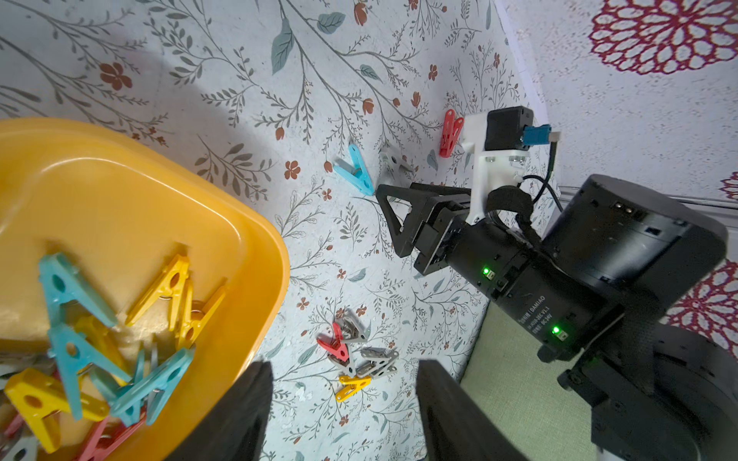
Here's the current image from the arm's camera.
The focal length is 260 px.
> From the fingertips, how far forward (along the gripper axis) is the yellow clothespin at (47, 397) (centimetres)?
3.3 centimeters
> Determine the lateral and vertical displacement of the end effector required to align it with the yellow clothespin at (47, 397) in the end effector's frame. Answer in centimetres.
left 18.4 centimeters, then down 6.9 centimeters
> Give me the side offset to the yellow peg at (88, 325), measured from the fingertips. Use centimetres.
left 17.3 centimeters
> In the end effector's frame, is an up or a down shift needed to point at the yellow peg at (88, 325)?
down
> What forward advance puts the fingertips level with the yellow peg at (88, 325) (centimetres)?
6.2 centimeters
